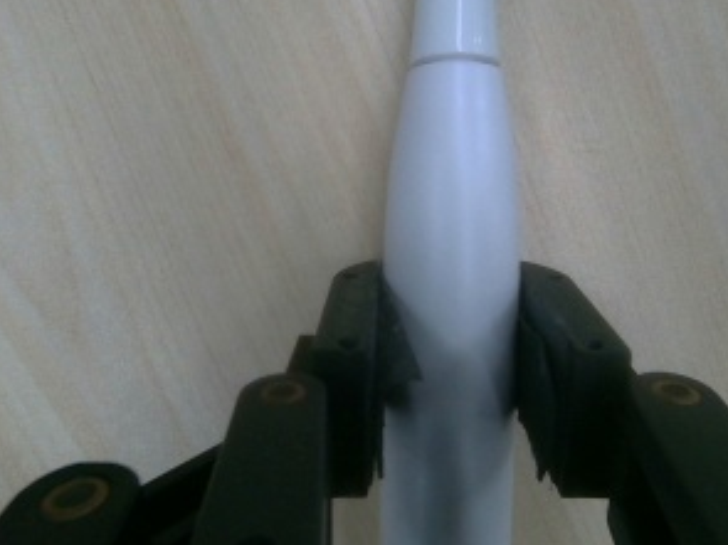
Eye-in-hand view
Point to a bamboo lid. I can't answer that: there isn't a bamboo lid in the photo.
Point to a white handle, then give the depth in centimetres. <450, 279>, 8.2 cm
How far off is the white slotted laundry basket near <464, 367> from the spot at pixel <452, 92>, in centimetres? This image doesn't seem to have a white slotted laundry basket in it.
